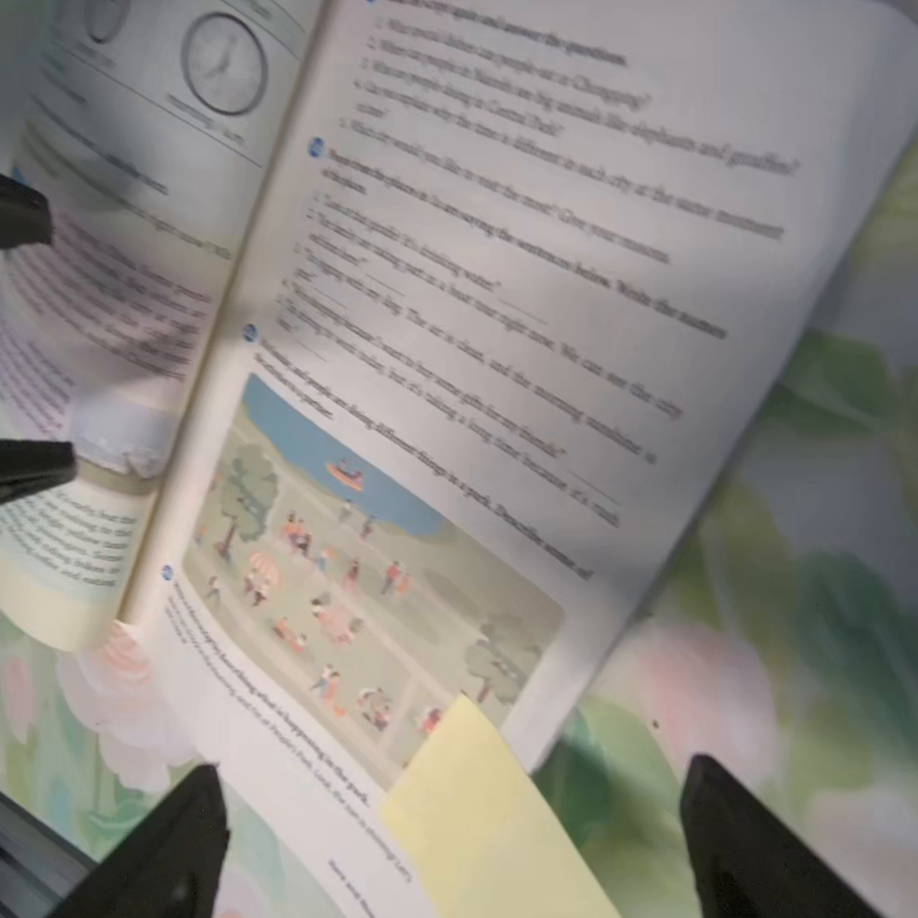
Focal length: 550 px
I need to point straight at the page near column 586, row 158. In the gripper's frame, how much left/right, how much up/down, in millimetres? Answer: right 41 and up 90
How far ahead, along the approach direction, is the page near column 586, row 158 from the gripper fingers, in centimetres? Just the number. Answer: 10.8
